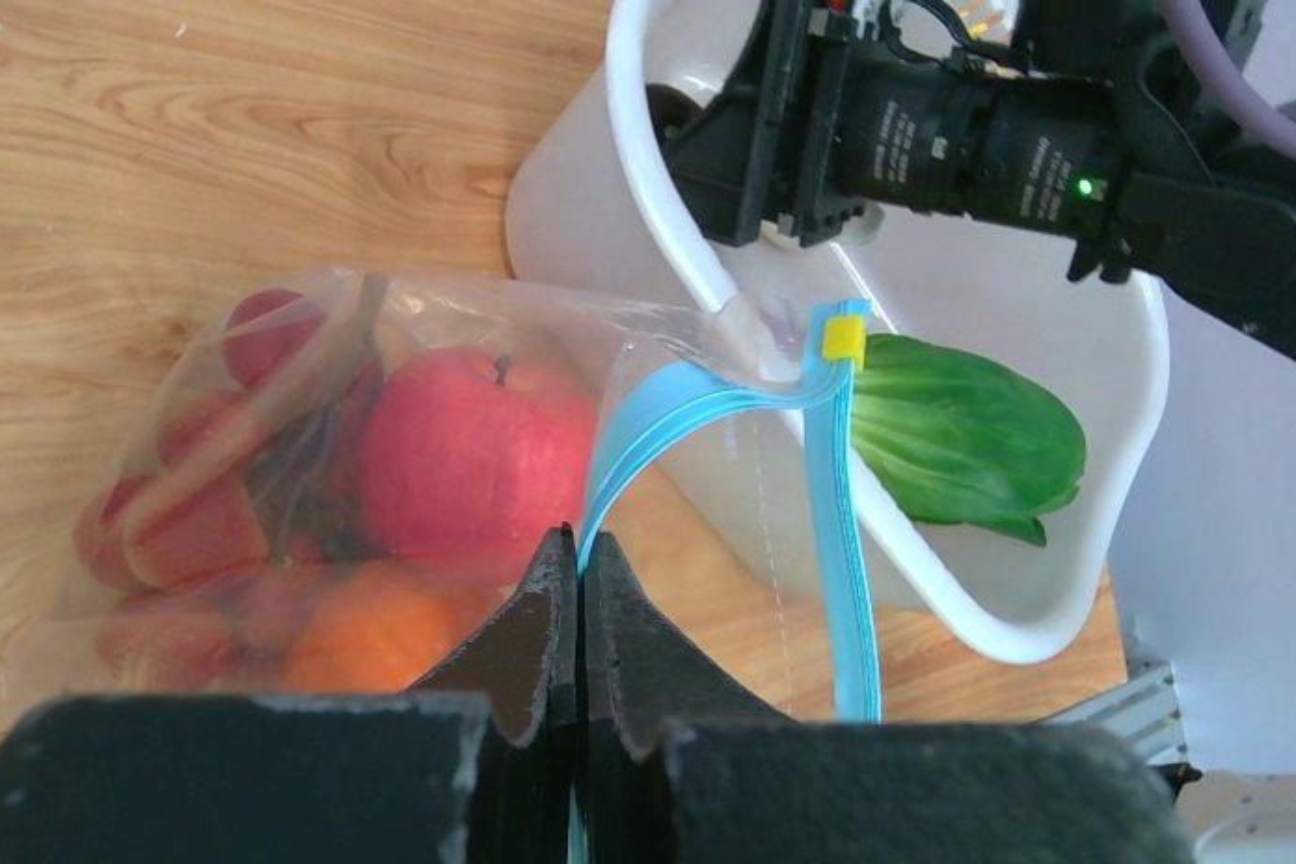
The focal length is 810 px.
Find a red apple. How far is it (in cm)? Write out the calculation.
Position in the image: (479, 436)
Edges: (453, 574), (495, 355)
Apparent span = sqrt((495 - 453)^2 + (574 - 355)^2) = 223 px
True span: about 6.8 cm
Depth = focal length * true span / apparent span = 810 * 6.8 / 223 = 24.7 cm
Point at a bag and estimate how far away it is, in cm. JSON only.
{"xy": [408, 418], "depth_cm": 23.6}
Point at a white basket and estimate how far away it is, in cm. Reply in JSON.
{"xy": [961, 280], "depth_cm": 50.5}
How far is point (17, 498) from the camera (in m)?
0.283
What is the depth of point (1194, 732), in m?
0.696
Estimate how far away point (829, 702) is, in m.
0.477
